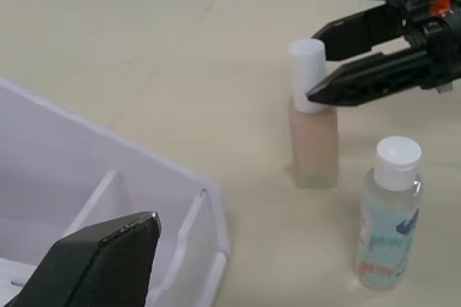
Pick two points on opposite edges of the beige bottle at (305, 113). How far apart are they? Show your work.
Physical size: about 3.4 cm
Opposite edges: (288, 115), (336, 112)
Size in the image = sqrt((336 - 288)^2 + (115 - 112)^2) = 48 px
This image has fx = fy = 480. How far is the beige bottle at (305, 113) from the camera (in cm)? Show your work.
Depth = focal length * physical size / size in the image = 480 * 3.4 / 48 = 34.0 cm
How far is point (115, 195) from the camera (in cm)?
28.0
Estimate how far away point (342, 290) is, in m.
0.306
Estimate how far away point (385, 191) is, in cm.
25.6
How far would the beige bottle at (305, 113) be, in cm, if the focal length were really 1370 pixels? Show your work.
Depth = focal length * physical size / size in the image = 1370 * 3.4 / 48 = 97.0 cm
